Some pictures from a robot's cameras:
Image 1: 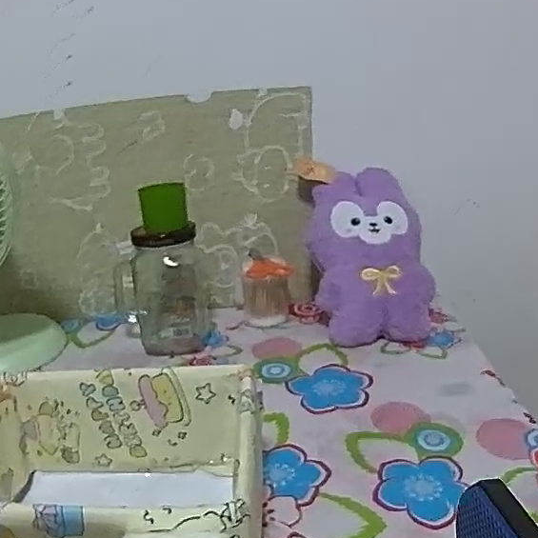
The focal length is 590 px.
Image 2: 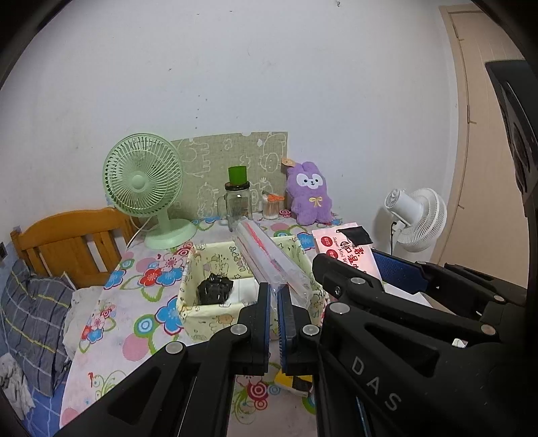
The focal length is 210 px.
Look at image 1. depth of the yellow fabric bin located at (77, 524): 27.5 cm
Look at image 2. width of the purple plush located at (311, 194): 12.2 cm
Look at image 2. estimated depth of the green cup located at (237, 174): 54.5 cm
